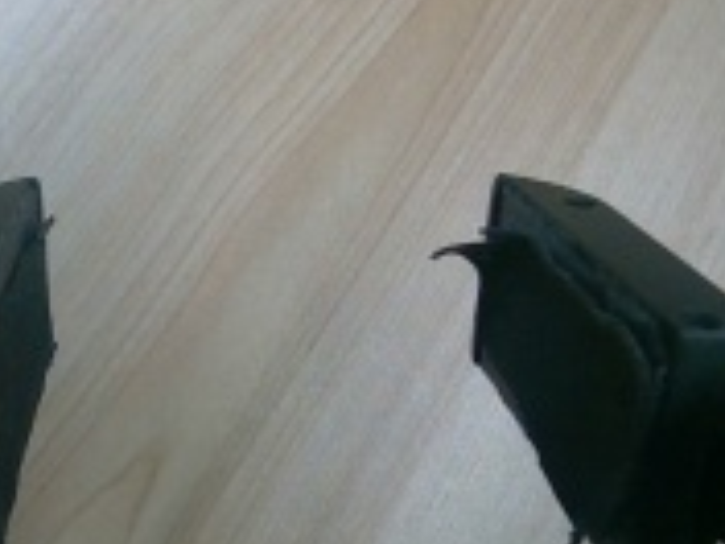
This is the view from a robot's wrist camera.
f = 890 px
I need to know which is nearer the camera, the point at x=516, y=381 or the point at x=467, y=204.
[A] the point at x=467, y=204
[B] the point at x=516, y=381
[B] the point at x=516, y=381
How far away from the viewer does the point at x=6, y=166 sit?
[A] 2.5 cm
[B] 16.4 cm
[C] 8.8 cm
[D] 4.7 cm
[B] 16.4 cm
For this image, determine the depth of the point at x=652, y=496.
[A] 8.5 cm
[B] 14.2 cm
[A] 8.5 cm
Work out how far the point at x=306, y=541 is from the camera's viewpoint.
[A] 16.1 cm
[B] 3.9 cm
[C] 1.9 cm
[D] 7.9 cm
[A] 16.1 cm
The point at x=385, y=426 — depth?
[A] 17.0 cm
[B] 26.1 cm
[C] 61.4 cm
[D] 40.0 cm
[A] 17.0 cm
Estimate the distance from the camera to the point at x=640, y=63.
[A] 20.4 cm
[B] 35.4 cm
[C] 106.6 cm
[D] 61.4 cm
[A] 20.4 cm
